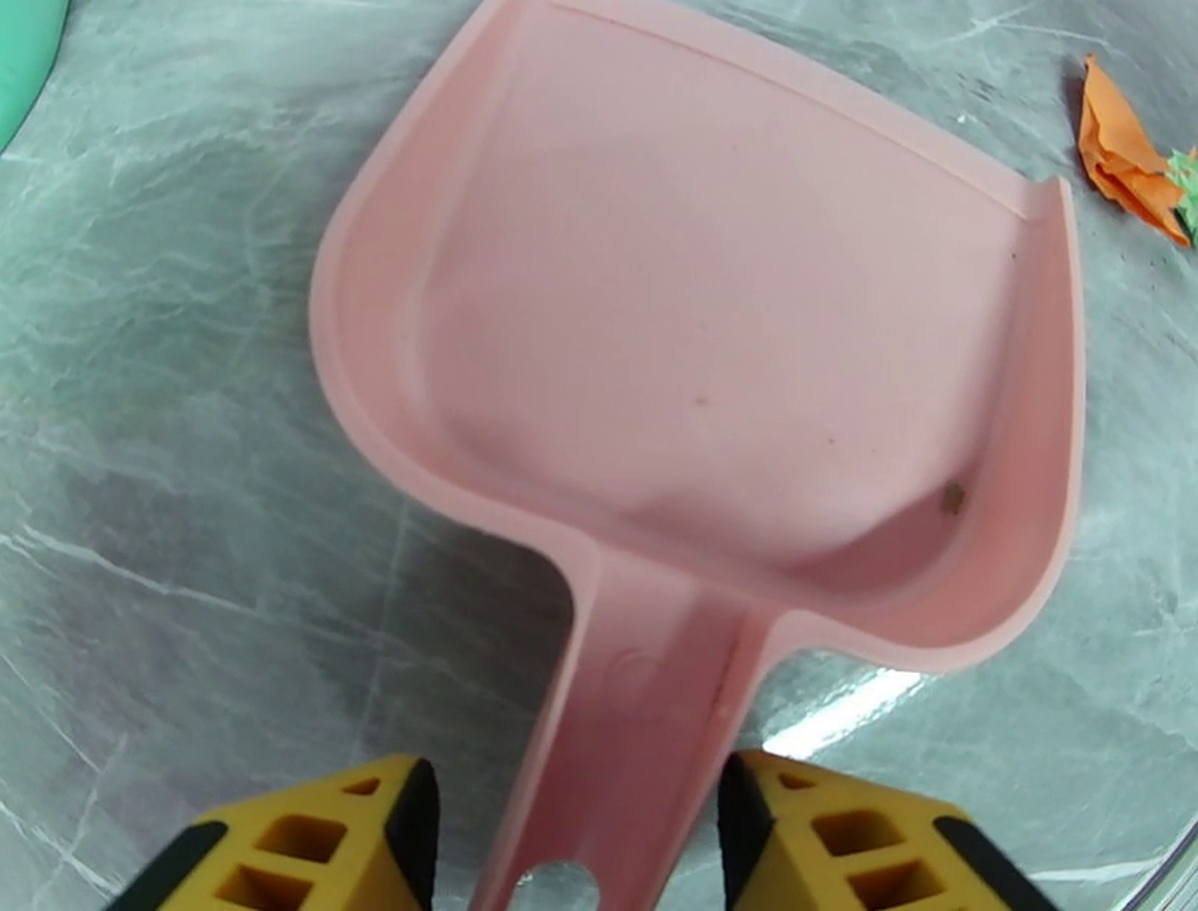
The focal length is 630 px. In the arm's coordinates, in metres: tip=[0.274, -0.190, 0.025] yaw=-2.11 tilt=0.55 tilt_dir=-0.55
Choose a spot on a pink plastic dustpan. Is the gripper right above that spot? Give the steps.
Pink plastic dustpan: pixel (671, 307)
Spot straight below the gripper: (599, 778)
Gap right in the picture ≈ 0.014 m
Gap up in the picture ≈ 0.080 m
Picture right, in the arm's axes = (cos(yaw), sin(yaw)) = (cos(-2.11), sin(-2.11)) = (-0.513, -0.858)
Picture up, in the arm's axes = (-sin(yaw), cos(yaw)) = (0.858, -0.513)
Move = gap right * picture right + gap up * picture up = 0.014 * (-0.513, -0.858) + 0.080 * (0.858, -0.513) = (0.061, -0.053) m
Goal = tip + move = (0.274, -0.190) + (0.061, -0.053) = (0.335, -0.243) m
Distance to move = sqrt(0.061^2 + (-0.053)^2) = 0.081 m
Lined up (within 0.02 m)? 0.081 >= 0.02, so no
